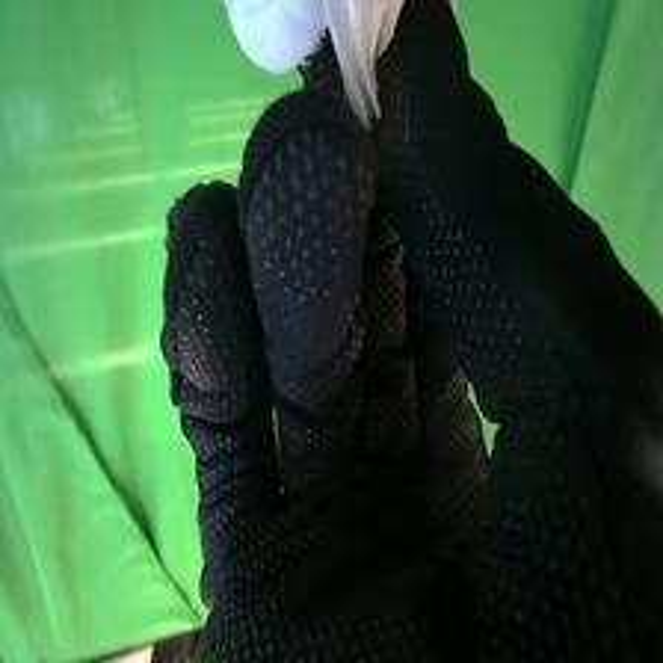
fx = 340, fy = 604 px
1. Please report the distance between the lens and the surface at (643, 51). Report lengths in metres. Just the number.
0.748
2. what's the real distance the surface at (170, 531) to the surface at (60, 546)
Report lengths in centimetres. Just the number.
24.3
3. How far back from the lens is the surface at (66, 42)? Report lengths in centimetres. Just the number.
59.0
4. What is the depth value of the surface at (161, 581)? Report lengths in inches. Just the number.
36.1
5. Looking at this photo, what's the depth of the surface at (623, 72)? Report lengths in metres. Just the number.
0.753
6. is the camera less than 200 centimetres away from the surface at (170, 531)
Yes.
